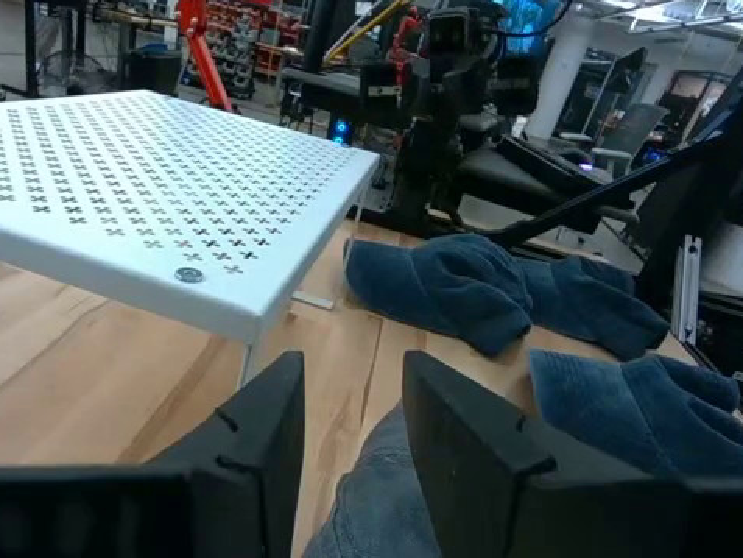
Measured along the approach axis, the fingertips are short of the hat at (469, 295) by 31.6cm.
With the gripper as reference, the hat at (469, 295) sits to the right.
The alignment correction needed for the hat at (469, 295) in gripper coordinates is 12.9cm right and 10.6cm down.
